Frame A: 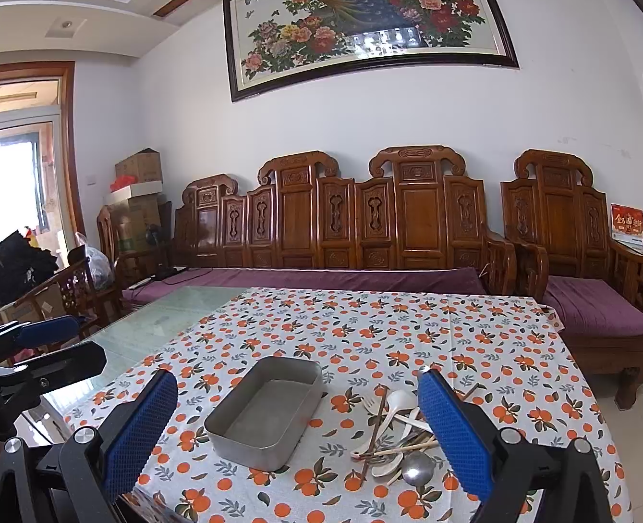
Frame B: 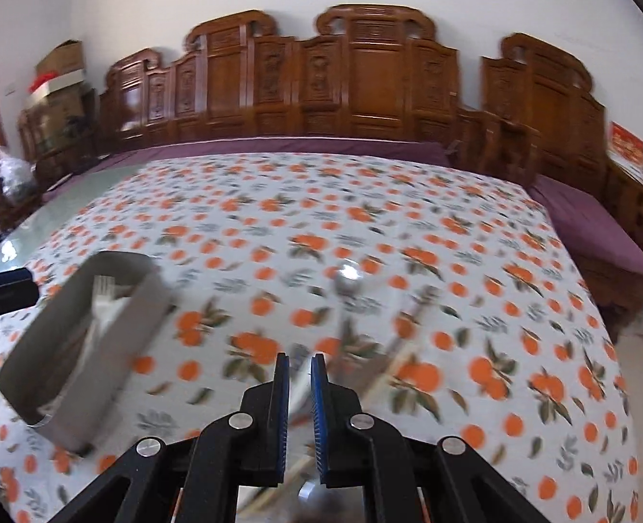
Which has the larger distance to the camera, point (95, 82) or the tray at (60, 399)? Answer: point (95, 82)
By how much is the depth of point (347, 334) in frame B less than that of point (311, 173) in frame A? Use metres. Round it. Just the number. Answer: 1.4
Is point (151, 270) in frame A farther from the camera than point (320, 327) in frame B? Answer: yes
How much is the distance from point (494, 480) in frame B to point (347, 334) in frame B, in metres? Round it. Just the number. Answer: 0.2
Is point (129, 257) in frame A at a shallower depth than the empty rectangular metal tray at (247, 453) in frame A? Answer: no
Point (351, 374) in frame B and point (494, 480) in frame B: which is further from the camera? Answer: point (351, 374) in frame B
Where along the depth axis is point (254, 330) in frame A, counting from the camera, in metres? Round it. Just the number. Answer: 0.7
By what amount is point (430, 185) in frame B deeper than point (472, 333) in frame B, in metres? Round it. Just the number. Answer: 0.3
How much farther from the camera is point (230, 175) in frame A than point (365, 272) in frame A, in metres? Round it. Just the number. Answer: 0.4
